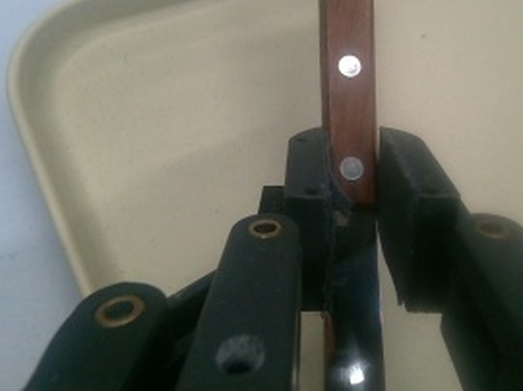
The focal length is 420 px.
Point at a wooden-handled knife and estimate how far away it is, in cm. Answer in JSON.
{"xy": [347, 51], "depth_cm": 9.8}
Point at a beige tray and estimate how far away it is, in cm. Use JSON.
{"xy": [190, 43], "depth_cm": 14.9}
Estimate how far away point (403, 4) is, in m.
0.182
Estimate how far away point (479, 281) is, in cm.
6.3
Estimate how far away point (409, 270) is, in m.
0.079
